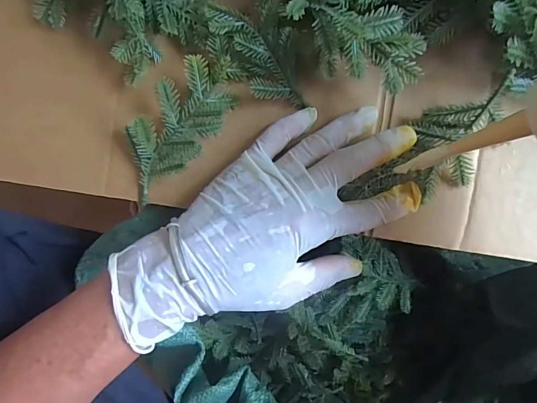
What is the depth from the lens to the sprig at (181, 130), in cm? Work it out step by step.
Opposite edges: (138, 194), (237, 98)
Actual span across the line of sight: about 9.1 cm
Apparent span = sqrt((237 - 138)^2 + (194 - 98)^2) = 138 px
Focal length: about 400 px
Distance = focal length * actual span / apparent span = 400 * 9.1 / 138 = 26.4 cm
